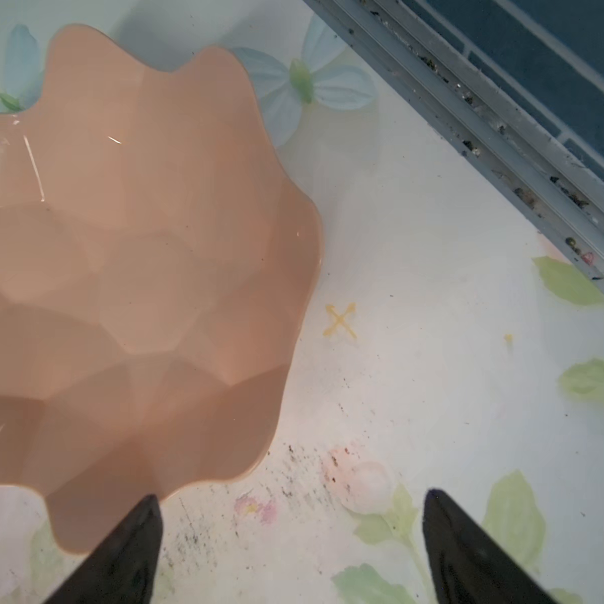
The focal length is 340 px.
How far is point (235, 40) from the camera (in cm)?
24.8
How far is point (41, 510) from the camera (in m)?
0.245
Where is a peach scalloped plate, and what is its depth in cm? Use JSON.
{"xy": [110, 262], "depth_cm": 25.3}
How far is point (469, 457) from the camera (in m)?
0.196
